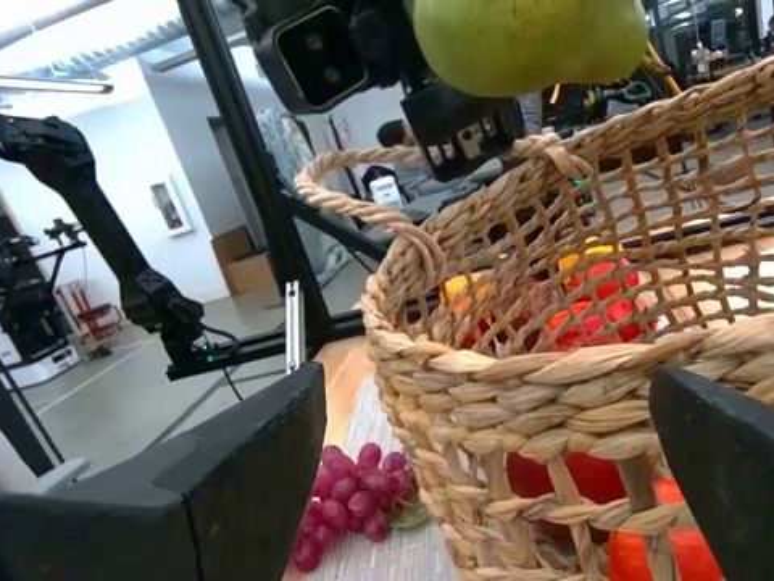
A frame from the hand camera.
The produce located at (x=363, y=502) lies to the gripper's left.
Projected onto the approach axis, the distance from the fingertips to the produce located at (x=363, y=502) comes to 210 mm.
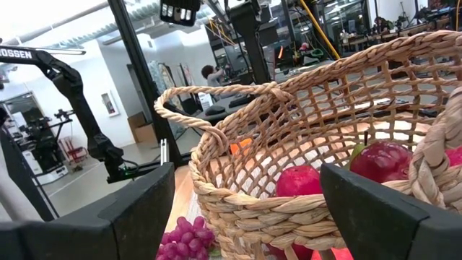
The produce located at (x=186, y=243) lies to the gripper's left.
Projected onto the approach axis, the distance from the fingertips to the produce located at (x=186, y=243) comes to 190 mm.
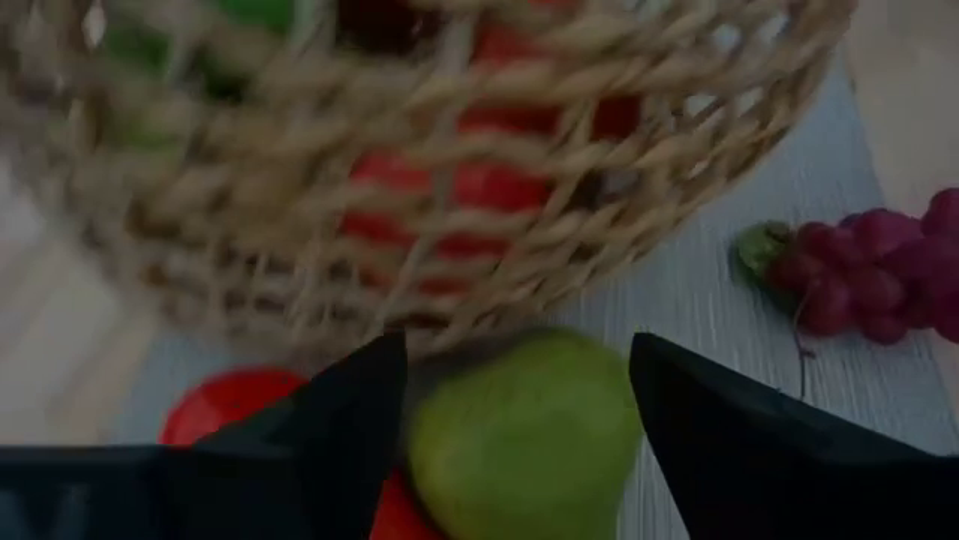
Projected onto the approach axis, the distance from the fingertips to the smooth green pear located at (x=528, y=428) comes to 17 mm.
